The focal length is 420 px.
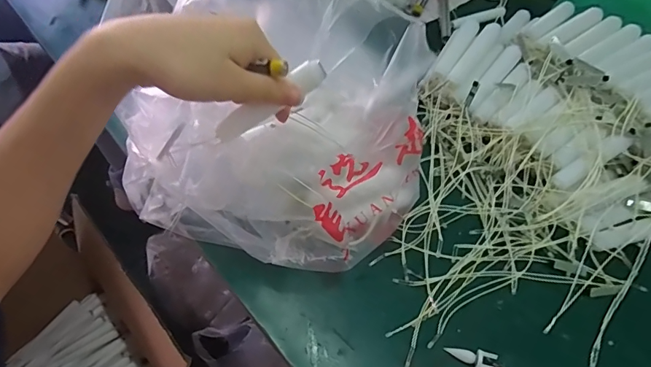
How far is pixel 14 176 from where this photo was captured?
259 millimetres

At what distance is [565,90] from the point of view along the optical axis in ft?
1.513

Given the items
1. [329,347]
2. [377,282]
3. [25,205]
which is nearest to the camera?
[25,205]

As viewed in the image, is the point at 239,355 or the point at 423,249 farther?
the point at 239,355

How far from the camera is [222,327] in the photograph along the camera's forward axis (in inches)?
38.96

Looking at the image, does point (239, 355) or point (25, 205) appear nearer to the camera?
point (25, 205)

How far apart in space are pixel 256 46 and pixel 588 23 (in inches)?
16.56

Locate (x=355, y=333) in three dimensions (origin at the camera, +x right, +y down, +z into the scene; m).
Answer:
(0.024, 0.128, 0.357)

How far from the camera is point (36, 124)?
251 mm

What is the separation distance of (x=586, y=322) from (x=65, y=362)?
1.093 m

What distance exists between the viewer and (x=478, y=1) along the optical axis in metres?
0.642

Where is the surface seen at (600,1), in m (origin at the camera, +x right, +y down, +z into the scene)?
(0.332, -0.219, 0.564)

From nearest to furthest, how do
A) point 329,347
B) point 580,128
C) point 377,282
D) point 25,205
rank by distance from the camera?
point 25,205 < point 329,347 < point 377,282 < point 580,128

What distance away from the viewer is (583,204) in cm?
40.7

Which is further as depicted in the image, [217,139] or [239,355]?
[239,355]

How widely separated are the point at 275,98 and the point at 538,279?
11.18 inches

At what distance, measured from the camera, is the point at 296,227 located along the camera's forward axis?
0.373 meters

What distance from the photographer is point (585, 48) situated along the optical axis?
1.596ft

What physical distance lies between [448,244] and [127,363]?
2.951ft

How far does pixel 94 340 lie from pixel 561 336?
1034mm

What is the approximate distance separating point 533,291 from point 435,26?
374 mm

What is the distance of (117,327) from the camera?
39.44 inches

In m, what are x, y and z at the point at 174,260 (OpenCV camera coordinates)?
(-0.394, 0.202, 1.059)
